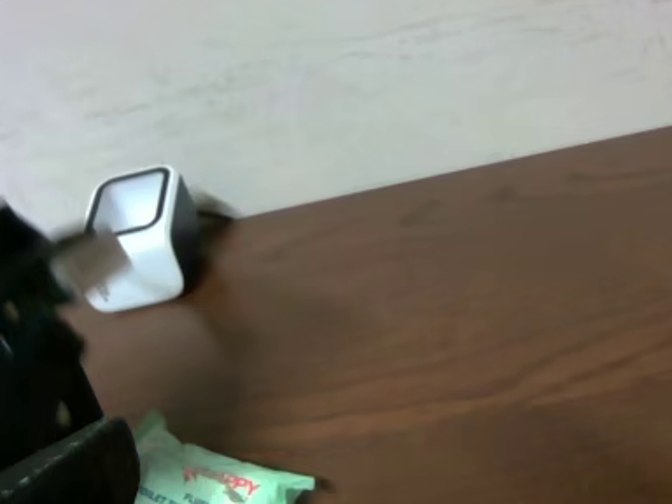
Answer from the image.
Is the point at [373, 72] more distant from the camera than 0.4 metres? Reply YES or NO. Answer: YES.
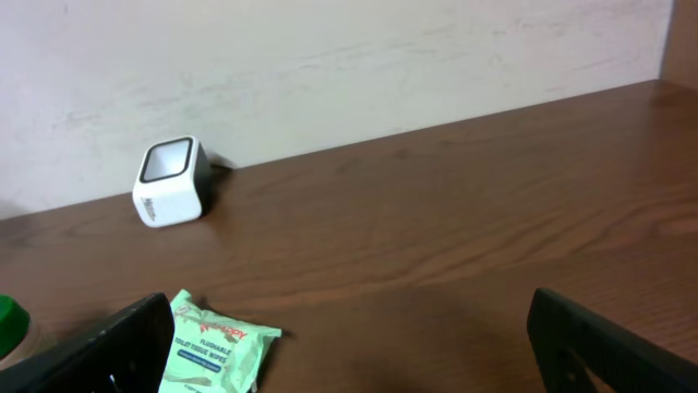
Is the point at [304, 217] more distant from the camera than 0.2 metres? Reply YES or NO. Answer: YES.
